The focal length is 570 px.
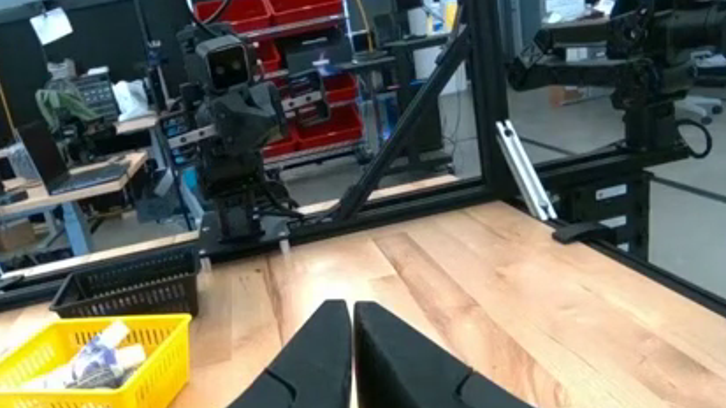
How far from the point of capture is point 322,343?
0.276 ft

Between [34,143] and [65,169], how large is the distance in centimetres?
15.6

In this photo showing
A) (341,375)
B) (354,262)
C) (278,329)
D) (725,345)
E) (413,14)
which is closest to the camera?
(341,375)

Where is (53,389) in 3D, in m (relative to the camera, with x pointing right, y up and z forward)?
(-0.219, -0.131, 0.374)

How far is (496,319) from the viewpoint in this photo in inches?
19.71

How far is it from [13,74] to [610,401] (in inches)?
174.06

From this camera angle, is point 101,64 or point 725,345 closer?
point 725,345

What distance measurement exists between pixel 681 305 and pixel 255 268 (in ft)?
1.466

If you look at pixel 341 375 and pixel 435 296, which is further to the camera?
pixel 435 296

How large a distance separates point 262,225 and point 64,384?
0.395 metres

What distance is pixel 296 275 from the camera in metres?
0.663

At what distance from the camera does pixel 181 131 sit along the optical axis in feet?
1.854

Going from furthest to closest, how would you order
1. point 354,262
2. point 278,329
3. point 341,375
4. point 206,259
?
point 206,259
point 354,262
point 278,329
point 341,375

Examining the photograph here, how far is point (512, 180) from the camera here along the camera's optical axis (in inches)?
31.13

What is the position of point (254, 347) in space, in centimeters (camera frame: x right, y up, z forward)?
(-10.0, -13.1, 50.8)

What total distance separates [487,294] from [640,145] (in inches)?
17.46

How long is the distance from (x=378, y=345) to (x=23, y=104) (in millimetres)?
4514

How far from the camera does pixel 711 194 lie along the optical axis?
2.997m

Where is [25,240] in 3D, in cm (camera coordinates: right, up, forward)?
(-205.4, -21.6, 324.4)

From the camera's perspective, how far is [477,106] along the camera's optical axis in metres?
0.787

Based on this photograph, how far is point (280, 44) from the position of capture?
3.803 metres

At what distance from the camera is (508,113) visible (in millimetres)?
789

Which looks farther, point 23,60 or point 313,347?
point 23,60
